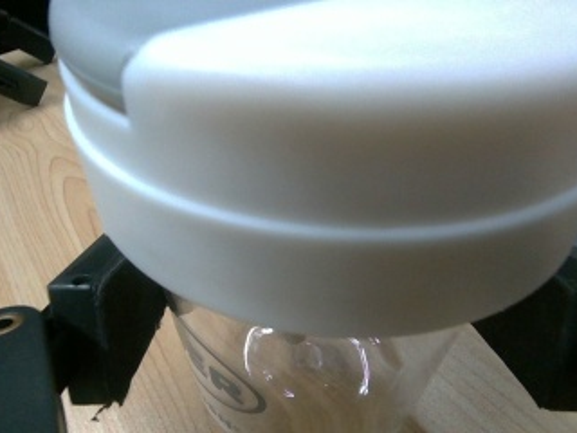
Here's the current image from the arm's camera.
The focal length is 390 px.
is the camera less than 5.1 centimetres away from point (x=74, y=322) Nope
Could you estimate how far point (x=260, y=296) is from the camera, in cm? Estimated at 5.0 centimetres.
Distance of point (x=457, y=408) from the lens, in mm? It's about 122 millimetres away.
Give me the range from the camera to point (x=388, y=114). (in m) Looks like 0.037 metres.
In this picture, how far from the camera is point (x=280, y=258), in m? 0.046 metres.
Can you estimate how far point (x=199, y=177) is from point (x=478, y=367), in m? They're about 0.125 metres apart.
